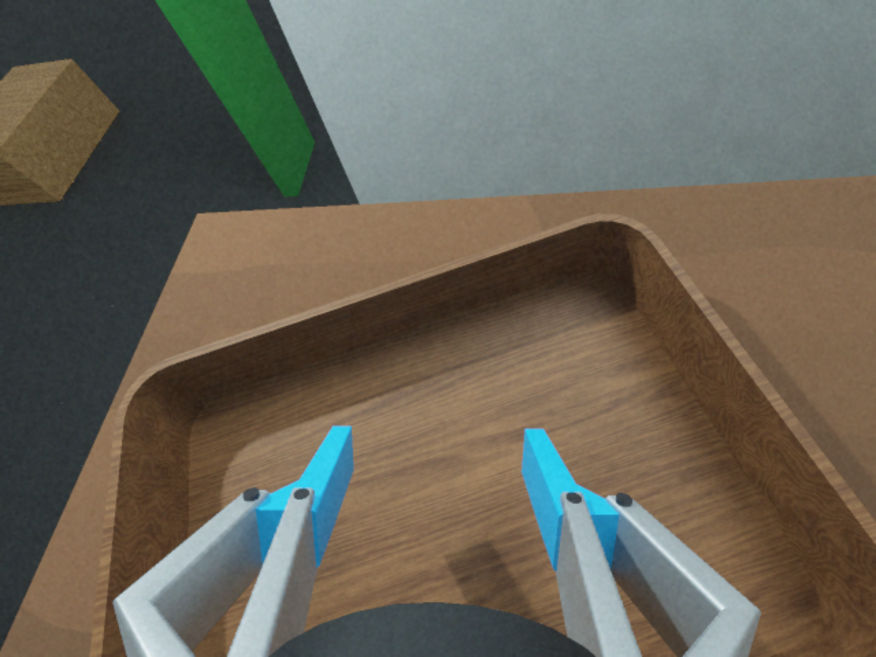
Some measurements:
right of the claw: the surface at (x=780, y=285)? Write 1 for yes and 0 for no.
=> 1
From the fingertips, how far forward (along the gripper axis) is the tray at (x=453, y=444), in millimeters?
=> 42 mm
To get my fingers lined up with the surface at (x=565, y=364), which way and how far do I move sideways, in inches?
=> right by 2.8 in
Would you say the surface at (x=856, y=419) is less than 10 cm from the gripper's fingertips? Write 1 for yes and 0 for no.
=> 0
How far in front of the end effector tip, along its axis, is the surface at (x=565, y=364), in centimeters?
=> 6.4 cm
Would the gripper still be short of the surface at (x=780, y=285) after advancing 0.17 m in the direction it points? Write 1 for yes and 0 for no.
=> 0
